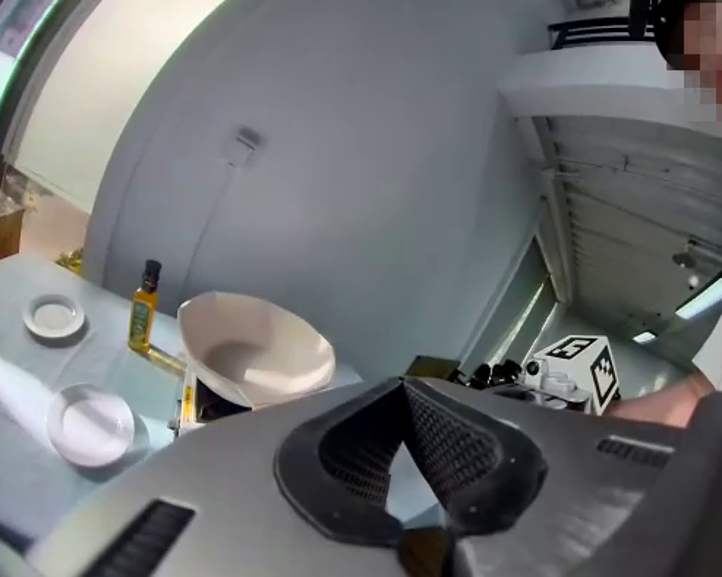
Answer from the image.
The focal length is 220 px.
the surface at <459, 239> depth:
120.3 cm
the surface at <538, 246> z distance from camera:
230.8 cm
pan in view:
yes
